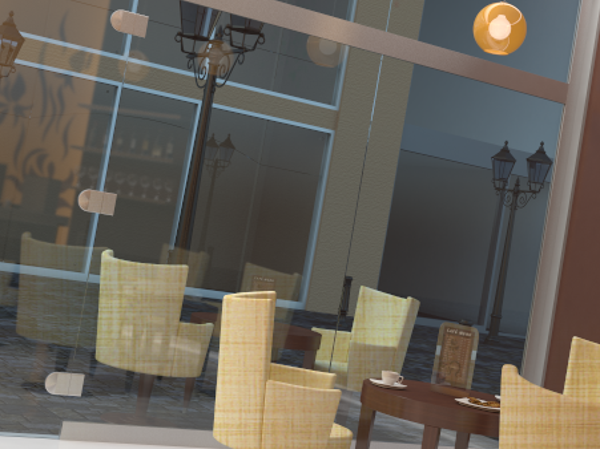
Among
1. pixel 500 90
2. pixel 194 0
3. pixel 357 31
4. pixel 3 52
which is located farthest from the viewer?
pixel 500 90

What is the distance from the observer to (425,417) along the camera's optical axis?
5158 mm

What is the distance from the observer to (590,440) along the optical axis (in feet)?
10.9

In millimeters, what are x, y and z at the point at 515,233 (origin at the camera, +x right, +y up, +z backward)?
(1456, -57, -7945)

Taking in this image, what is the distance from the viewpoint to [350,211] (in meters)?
7.28

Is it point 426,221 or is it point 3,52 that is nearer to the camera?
point 3,52

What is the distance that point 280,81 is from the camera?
6964mm

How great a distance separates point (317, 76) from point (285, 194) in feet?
2.44

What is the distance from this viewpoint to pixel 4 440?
20.4 ft

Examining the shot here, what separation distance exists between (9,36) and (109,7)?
577 millimetres

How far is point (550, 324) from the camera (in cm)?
804

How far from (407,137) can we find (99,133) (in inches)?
80.5

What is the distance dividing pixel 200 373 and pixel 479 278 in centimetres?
207

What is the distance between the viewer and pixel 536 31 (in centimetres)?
791

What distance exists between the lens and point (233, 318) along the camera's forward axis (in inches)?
204

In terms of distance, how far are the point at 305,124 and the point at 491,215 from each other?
5.10ft

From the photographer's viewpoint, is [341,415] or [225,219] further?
[341,415]

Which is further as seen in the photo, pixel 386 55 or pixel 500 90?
pixel 500 90

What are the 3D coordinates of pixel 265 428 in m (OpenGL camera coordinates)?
(-0.15, -0.87, -5.07)

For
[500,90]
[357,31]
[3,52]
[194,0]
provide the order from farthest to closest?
[500,90]
[357,31]
[194,0]
[3,52]

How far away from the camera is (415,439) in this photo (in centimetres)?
766

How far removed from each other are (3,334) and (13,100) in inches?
48.4

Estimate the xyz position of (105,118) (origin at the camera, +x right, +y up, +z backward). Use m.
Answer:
(-1.06, 0.58, -6.45)
